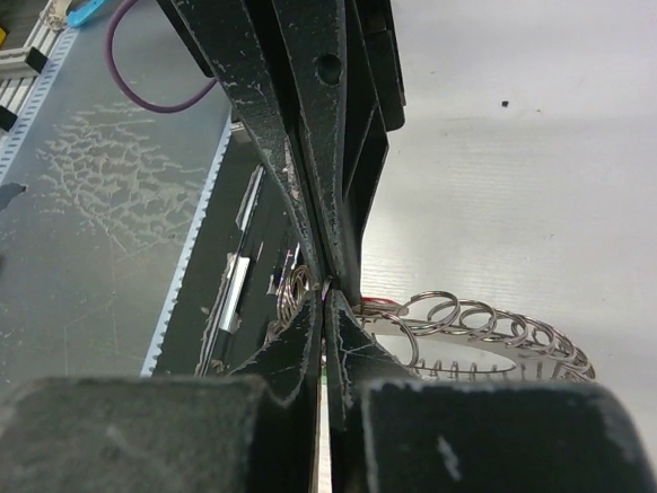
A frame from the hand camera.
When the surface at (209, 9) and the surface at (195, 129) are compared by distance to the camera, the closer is the surface at (209, 9).
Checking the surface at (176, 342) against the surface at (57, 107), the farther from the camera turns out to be the surface at (57, 107).
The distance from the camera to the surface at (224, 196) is 0.449 meters.
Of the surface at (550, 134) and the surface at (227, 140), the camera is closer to the surface at (550, 134).
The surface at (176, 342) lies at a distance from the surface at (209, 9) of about 0.333 meters.
